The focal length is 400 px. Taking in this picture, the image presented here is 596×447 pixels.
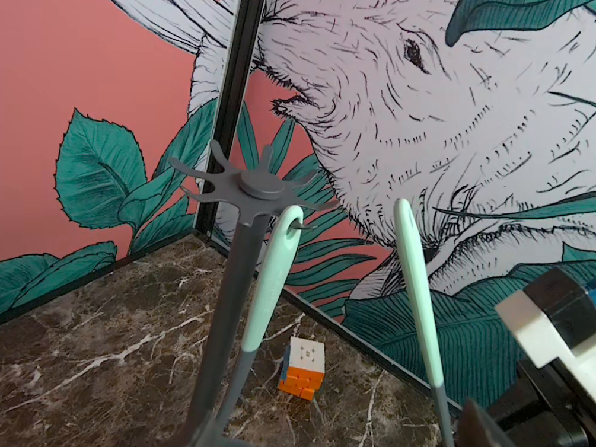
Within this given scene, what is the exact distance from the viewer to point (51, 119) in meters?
0.57

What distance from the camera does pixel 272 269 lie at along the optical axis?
0.764ft

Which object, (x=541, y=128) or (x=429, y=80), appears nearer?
(x=541, y=128)

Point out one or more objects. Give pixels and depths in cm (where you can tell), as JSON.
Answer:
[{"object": "handle", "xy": [417, 300]}, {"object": "grey utensil rack", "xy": [260, 184], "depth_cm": 23.7}, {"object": "puzzle cube", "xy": [302, 367], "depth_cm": 59.9}]

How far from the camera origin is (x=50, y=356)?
0.58m

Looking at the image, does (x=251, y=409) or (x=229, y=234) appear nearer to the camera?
(x=251, y=409)

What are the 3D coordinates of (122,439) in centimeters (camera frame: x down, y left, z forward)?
(24.1, 20.7, 51.6)

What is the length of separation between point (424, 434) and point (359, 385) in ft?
0.40

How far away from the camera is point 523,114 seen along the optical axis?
55.5cm

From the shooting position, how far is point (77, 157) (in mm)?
626

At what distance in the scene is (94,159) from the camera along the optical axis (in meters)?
0.65

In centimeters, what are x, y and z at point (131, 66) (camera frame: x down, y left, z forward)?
(-22.6, 25.0, 62.6)

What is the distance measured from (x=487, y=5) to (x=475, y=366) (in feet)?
1.88

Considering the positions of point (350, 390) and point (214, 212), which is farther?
point (214, 212)

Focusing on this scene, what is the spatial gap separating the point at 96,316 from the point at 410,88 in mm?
597

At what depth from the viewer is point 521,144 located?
569 millimetres

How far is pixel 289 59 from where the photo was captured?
739 mm

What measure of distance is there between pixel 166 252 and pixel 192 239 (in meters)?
0.07
